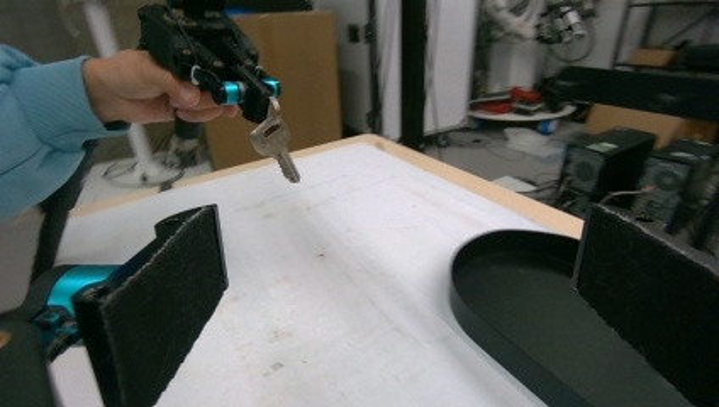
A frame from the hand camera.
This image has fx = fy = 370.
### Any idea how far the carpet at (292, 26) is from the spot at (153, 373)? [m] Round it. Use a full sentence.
I can't see the carpet here.

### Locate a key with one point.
(275, 143)

